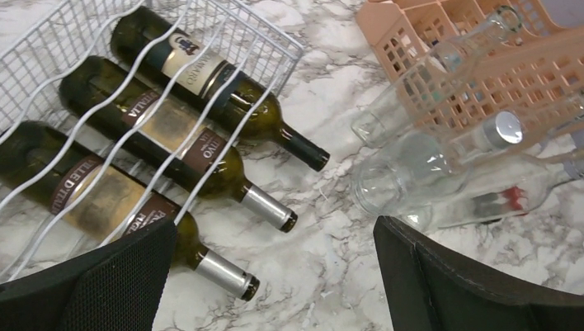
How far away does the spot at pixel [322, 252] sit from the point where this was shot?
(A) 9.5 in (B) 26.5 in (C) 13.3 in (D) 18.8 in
(D) 18.8 in
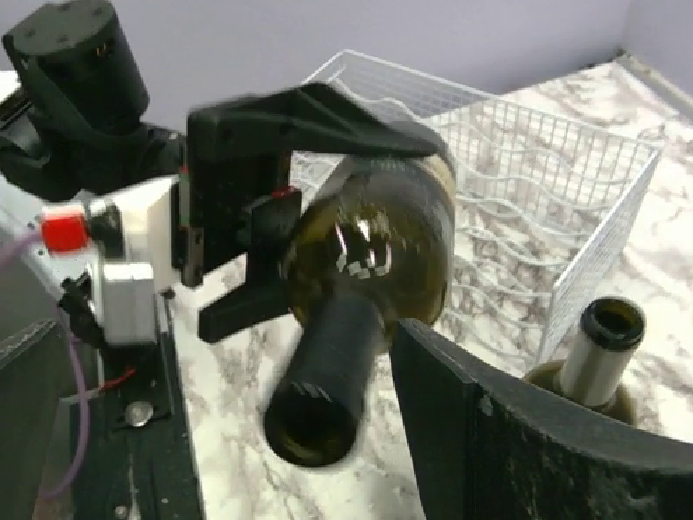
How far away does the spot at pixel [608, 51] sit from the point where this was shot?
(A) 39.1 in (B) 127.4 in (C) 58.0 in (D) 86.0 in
(A) 39.1 in
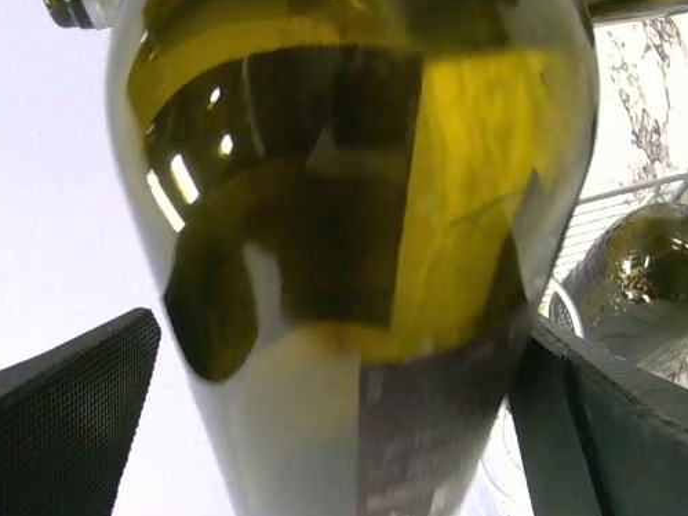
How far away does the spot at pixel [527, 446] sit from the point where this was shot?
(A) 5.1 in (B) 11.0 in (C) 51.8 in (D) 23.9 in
(A) 5.1 in
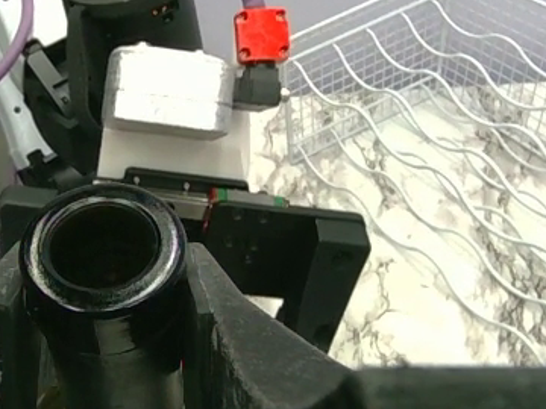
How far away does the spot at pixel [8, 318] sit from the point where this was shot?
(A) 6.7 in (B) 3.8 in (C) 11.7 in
(B) 3.8 in
